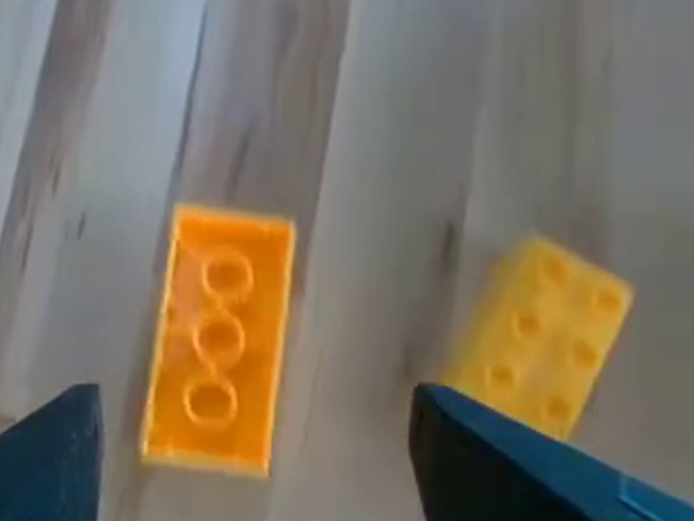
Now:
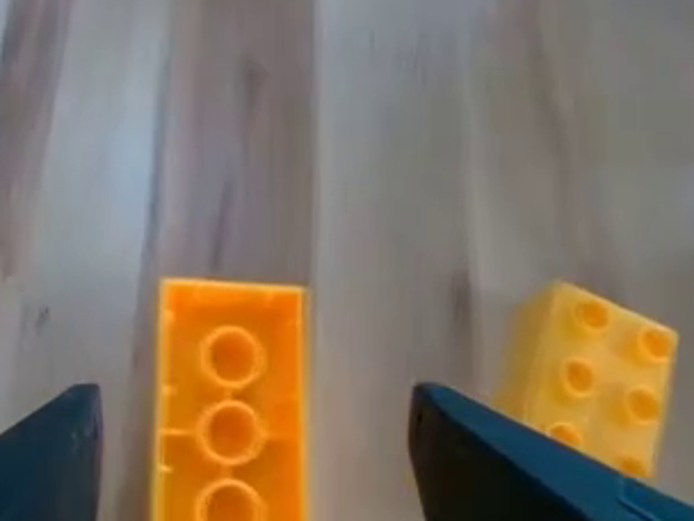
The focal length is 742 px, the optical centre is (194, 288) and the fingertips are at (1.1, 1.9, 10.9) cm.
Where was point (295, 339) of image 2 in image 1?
[283, 268]
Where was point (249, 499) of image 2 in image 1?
[228, 392]
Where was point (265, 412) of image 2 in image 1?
[250, 326]
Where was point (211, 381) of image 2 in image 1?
[209, 296]
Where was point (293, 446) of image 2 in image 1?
[270, 356]
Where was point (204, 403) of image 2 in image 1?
[201, 313]
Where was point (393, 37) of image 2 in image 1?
out of view
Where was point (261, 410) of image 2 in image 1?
[247, 324]
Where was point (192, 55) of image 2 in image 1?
out of view
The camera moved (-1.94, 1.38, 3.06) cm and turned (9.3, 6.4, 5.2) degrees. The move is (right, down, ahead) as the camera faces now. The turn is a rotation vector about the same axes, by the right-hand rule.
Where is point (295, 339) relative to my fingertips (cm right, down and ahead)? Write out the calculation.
Match in image 1: (283, 268)
Lens distortion: small
With the camera's turn undone = (283, 268) rotated by (-9.3, -6.4, -5.2) degrees = (203, 384)
Parallax in x = 203 − 295 = -92 px
Pixels from centre = 203 − 194 = 9 px
Depth = (focal length × move right − pixels from centre × move ahead) ÷ parallax = (742 × (-1.94) − 9 × 3.06) ÷ (-92) = (-1439.48 − 27.54) ÷ (-92) = -1467.02 ÷ (-92) = 15.9 cm
Right of the camera = (x − centre x) × depth ÷ focal length = (295 − 194) × 15.9 ÷ 742 = 2.2 cm
Down from the camera = (y − centre y) × depth ÷ focal length = (339 − 288) × 15.9 ÷ 742 = 1.1 cm
From the fingertips = (right, down, depth) − fingertips = (2.2, 1.1, 15.9) − (1.1, 1.9, 10.9) = (1.1, -0.8, 5.0) cm
Between the fingers? no
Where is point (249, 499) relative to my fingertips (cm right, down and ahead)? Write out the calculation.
Match in image 1: (228, 392)
Lens distortion: small
With the camera's turn undone = (228, 392) rotated by (-9.3, -6.4, -5.2) degrees = (160, 519)
Parallax in x = 160 − 249 = -89 px
Pixels from centre = 160 − 194 = -34 px
Depth = (focal length × move right − pixels from centre × move ahead) ÷ parallax = (742 × (-1.94) − (-34) × 3.06) ÷ (-89) = (-1439.48 − (-104.04)) ÷ (-89) = -1335.44 ÷ (-89) = 15.0 cm
Right of the camera = (x − centre x) × depth ÷ focal length = (249 − 194) × 15.0 ÷ 742 = 1.1 cm
Down from the camera = (y − centre y) × depth ÷ focal length = (499 − 288) × 15.0 ÷ 742 = 4.3 cm
From the fingertips = (right, down, depth) − fingertips = (1.1, 4.3, 15.0) − (1.1, 1.9, 10.9) = (0.0, 2.4, 4.1) cm
Between the fingers? no
